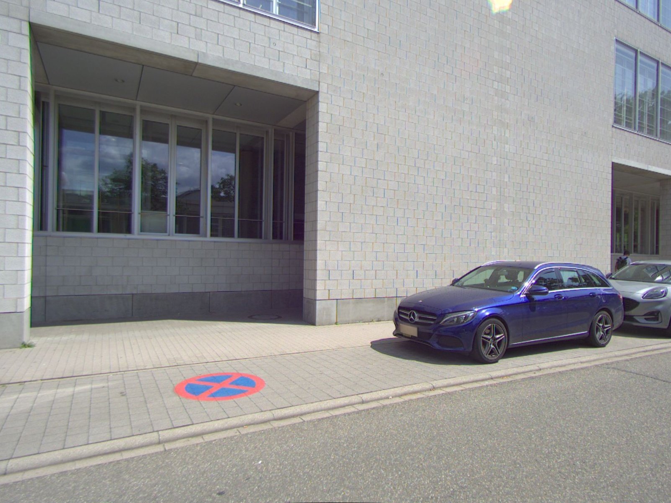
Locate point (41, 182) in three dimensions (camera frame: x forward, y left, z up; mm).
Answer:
(9249, 6536, 1475)

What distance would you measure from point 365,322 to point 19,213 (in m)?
6.38

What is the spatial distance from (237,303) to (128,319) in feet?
9.07

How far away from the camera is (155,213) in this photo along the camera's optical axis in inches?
396

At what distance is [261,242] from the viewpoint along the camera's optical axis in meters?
10.8

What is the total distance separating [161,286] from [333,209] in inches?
172

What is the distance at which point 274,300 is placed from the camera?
11000 mm

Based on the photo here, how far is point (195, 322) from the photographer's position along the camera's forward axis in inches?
318

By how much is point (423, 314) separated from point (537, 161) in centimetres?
836

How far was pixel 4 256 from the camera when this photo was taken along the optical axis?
610cm

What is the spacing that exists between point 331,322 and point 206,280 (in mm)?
3538

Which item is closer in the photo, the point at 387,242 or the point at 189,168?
the point at 387,242

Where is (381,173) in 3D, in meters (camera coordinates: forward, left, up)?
(9.45, -1.05, 1.71)

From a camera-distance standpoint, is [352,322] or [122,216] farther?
[122,216]

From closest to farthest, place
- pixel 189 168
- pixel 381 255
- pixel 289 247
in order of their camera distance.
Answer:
pixel 381 255
pixel 289 247
pixel 189 168

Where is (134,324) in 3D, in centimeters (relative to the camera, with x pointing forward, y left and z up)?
(771, 375, -131)

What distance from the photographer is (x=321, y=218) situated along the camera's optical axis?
8677 millimetres

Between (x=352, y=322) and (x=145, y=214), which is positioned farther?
(x=145, y=214)

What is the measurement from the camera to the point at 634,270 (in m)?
10.5

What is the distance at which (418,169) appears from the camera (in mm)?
9970

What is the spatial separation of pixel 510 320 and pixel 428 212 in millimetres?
4416

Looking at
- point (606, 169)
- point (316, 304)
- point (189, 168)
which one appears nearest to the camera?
point (316, 304)

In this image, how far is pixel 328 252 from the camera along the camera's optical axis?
878 cm
